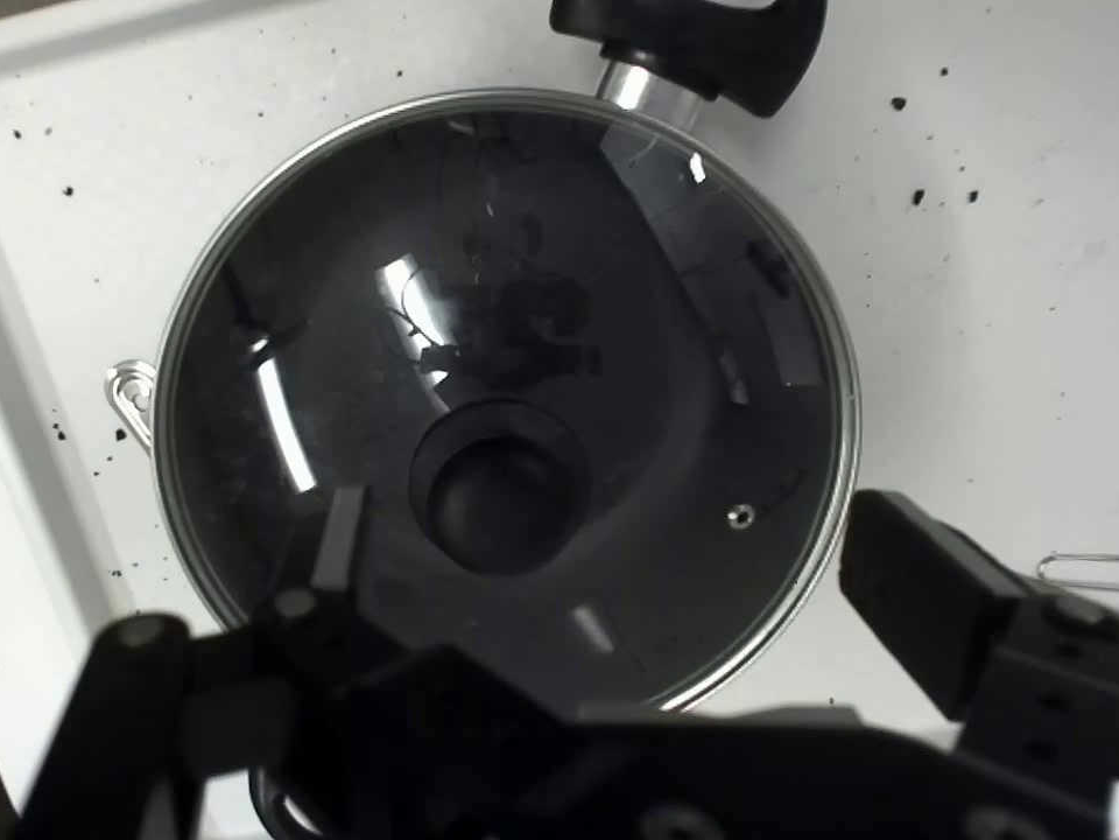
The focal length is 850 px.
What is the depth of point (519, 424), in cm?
26.1
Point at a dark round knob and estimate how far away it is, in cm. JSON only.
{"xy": [504, 499], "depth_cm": 25.1}
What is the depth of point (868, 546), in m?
0.153
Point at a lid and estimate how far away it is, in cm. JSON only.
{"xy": [627, 447], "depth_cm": 39.6}
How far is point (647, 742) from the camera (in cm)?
9.1
